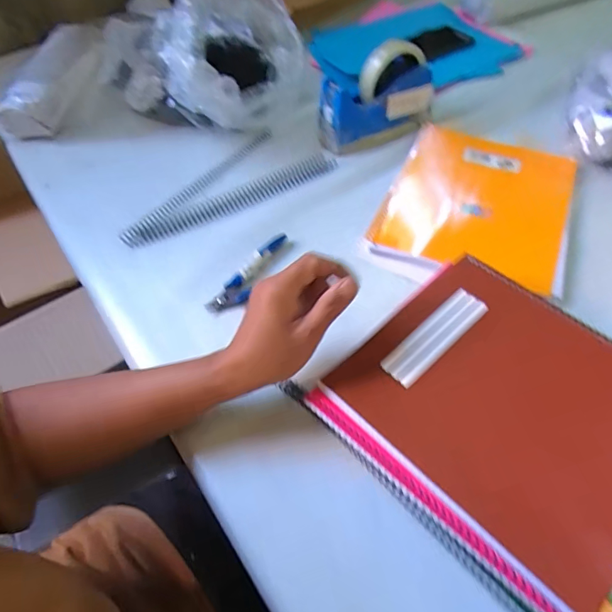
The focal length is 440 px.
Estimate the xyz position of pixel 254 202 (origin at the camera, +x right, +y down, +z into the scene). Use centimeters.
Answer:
(-6.6, -13.4, 56.6)

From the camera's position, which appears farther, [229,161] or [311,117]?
[311,117]

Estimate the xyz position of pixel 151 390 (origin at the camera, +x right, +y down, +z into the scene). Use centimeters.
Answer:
(-12.0, 6.5, 33.9)

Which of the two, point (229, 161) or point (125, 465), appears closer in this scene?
point (125, 465)

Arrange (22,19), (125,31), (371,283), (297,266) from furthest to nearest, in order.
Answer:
(22,19) → (125,31) → (371,283) → (297,266)

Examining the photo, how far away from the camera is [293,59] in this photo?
59.8cm

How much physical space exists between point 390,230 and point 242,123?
276mm

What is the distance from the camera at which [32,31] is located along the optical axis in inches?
36.02

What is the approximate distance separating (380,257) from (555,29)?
0.76 meters

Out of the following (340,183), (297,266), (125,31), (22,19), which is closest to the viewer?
(297,266)

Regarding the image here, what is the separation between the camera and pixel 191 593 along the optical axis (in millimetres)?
393

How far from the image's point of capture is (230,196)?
0.56 meters

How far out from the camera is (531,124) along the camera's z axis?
648 mm

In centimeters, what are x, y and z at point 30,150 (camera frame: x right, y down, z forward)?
(-41.0, -23.1, 65.1)

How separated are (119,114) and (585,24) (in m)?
0.90

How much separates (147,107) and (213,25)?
155 mm

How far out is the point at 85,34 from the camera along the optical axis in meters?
0.74

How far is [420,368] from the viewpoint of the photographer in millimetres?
351

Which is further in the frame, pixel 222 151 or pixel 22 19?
pixel 22 19

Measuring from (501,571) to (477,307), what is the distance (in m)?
0.20

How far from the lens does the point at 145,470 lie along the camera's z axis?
494 mm

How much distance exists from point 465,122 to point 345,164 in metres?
0.21

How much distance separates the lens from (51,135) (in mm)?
653
